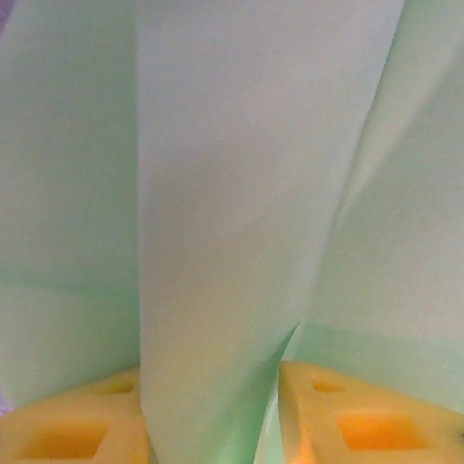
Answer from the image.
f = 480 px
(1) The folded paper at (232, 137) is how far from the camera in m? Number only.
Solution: 0.088
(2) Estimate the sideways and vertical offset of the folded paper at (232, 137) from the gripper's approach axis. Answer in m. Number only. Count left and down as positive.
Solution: -0.002, -0.046
